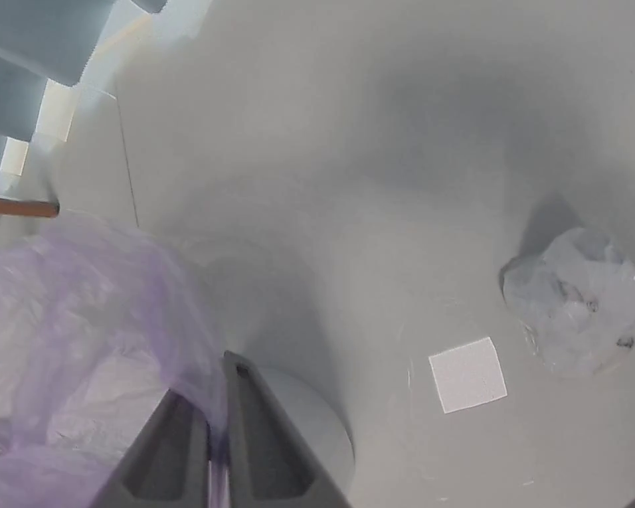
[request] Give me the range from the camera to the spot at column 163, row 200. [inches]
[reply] 15.3
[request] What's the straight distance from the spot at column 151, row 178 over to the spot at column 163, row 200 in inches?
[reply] 1.6
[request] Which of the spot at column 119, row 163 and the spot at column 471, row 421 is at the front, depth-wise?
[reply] spot at column 471, row 421
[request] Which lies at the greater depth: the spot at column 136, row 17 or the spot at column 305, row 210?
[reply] spot at column 136, row 17
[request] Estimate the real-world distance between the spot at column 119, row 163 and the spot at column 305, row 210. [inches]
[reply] 11.6
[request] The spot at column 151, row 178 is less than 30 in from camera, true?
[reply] Yes.
